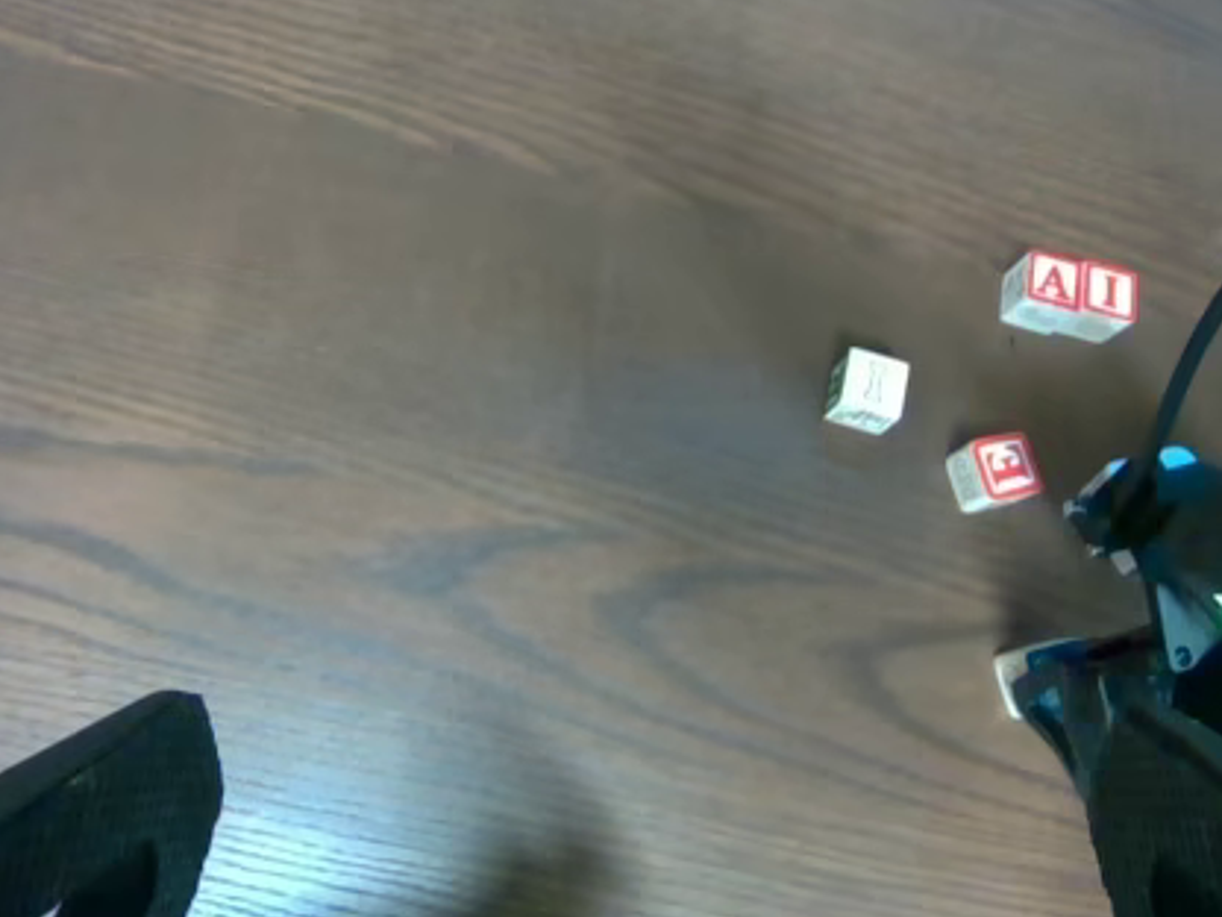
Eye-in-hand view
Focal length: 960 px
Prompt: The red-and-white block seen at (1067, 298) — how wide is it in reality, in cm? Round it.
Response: 4 cm

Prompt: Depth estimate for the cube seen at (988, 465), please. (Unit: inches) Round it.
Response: 18 in

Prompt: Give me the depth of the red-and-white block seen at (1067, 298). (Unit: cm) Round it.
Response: 49 cm

